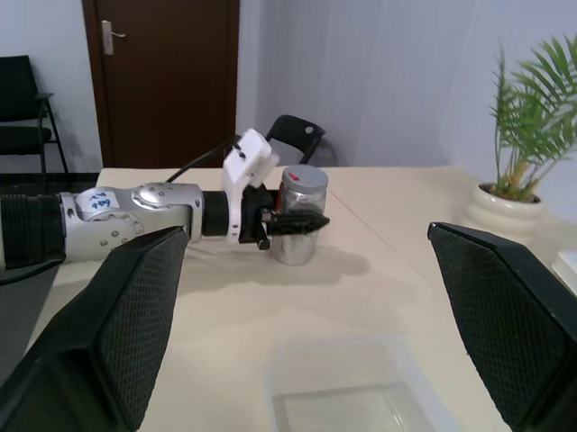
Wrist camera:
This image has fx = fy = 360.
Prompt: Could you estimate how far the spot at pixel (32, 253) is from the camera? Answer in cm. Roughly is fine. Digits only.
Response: 29

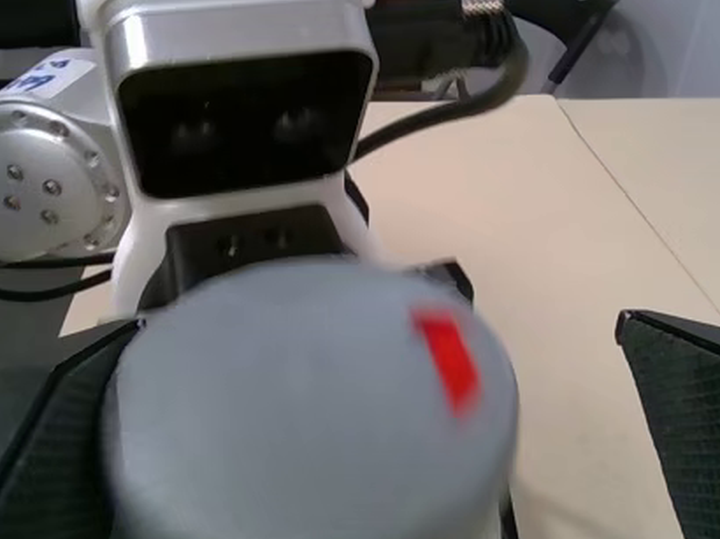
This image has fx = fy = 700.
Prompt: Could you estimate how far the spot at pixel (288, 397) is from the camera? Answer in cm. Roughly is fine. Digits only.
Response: 8

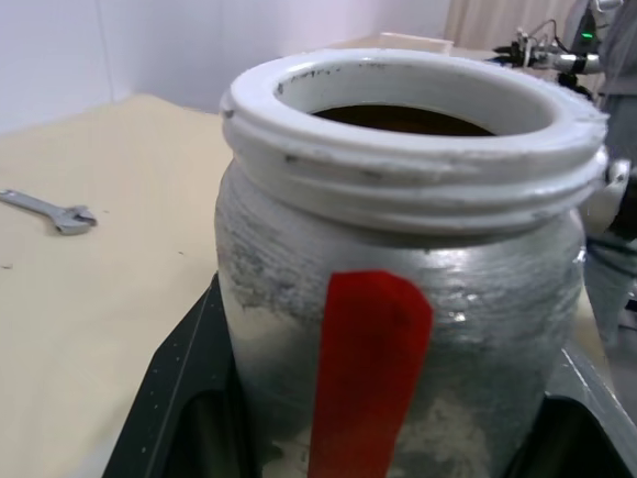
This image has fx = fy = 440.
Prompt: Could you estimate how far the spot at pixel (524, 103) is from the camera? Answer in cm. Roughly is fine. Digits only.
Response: 6

